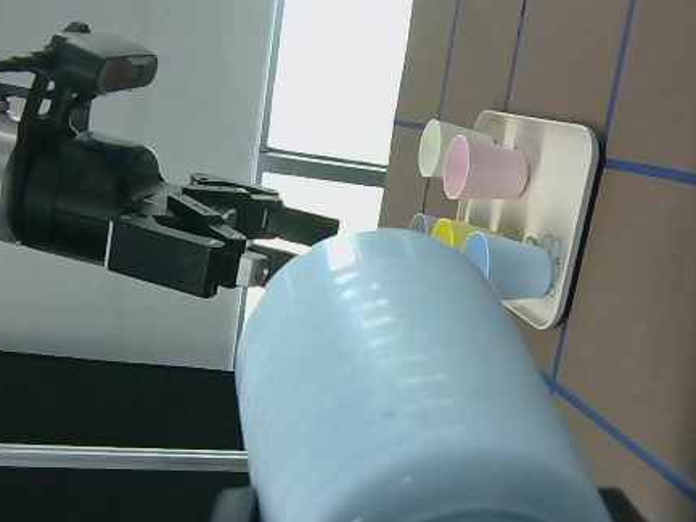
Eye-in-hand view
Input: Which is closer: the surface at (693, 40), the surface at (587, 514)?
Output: The surface at (587, 514).
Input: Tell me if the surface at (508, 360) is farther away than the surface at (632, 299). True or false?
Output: False.
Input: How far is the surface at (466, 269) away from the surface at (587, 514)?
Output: 6.2 cm.
